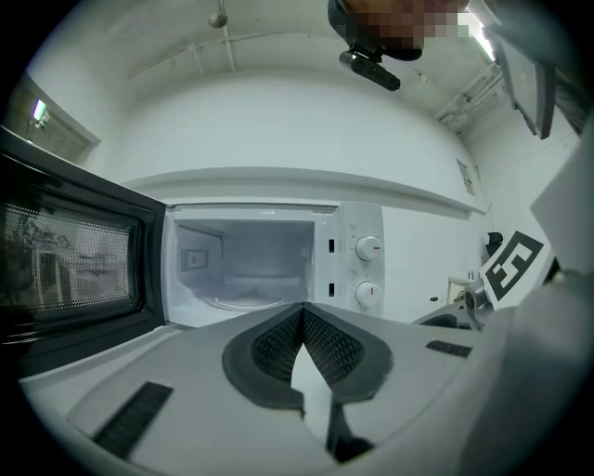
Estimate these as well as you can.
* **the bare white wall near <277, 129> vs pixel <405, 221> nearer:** the bare white wall near <277, 129>
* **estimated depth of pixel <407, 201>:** 111 cm
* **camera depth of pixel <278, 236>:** 49 cm
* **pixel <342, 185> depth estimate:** 105 cm
